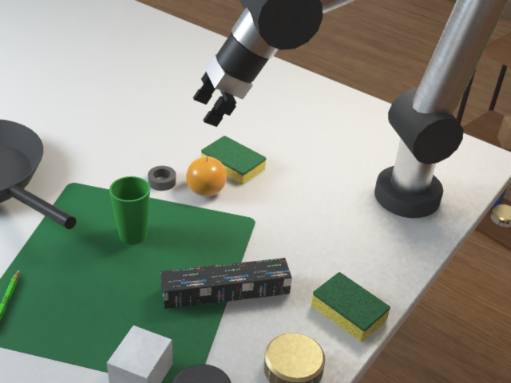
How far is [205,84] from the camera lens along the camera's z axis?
3.617 ft

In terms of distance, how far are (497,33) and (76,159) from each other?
2.75m

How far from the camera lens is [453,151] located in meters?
1.23

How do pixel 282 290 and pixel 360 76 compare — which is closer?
pixel 282 290

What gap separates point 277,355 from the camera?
1006mm

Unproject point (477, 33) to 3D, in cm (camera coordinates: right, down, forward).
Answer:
(34.2, -24.4, 111.0)

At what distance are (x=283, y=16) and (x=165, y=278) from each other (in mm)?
427

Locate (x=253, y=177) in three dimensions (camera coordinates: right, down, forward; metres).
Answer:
(-0.004, -0.026, 1.368)

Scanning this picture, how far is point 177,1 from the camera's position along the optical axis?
11.895ft

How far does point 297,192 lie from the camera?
4.409ft

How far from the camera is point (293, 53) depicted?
3.28 metres

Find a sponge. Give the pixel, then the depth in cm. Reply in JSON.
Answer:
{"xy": [350, 306], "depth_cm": 108.9}

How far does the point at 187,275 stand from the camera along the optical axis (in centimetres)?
110.7

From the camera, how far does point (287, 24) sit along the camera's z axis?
98.2 centimetres

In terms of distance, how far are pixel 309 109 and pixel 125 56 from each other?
0.47 m

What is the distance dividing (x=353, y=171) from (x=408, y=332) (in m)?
0.81

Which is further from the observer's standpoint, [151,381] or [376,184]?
[376,184]

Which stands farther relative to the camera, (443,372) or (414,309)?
(414,309)
